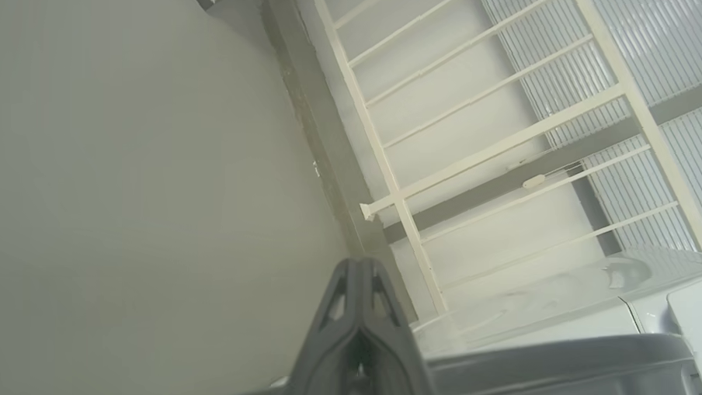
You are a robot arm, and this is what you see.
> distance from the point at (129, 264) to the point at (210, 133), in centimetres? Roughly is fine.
46 cm
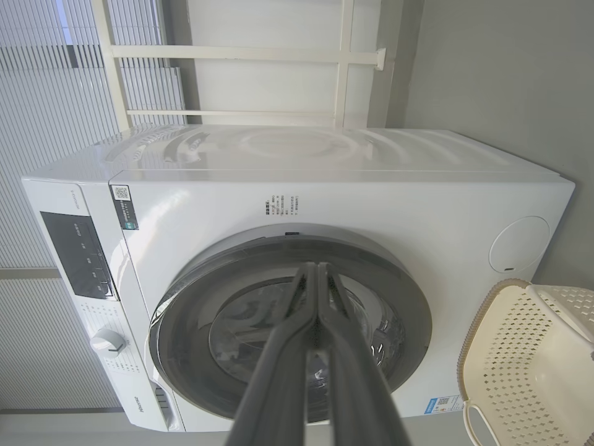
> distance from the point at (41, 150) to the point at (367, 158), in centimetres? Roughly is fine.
128 cm
